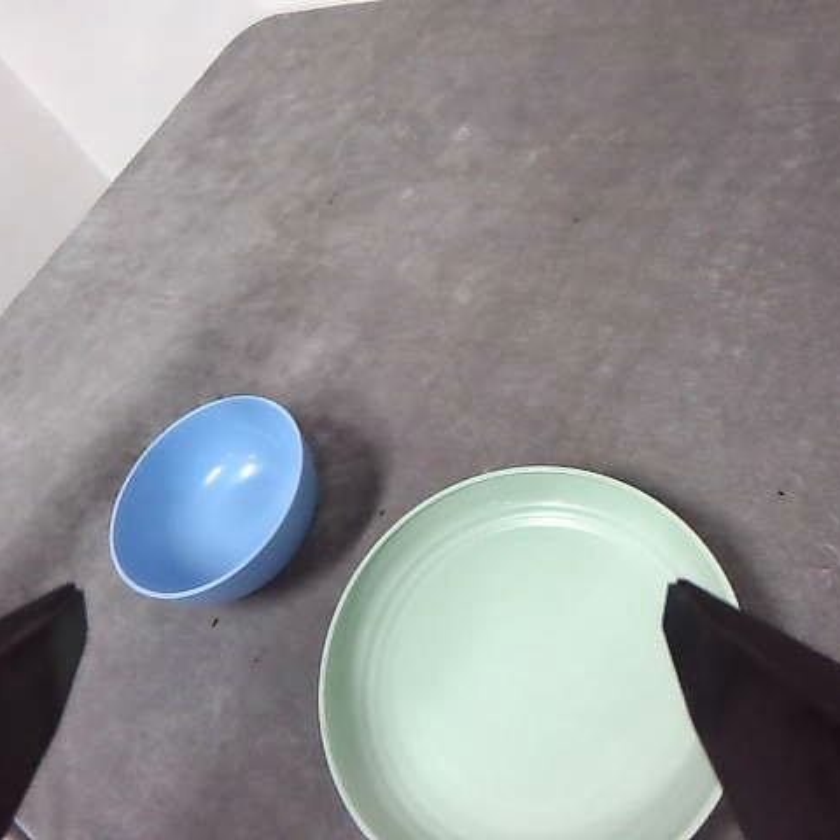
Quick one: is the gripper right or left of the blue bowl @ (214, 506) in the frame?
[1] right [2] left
1
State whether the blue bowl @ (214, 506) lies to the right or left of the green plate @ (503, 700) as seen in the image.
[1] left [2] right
1
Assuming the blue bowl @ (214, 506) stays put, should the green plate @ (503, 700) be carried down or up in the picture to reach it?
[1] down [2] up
2
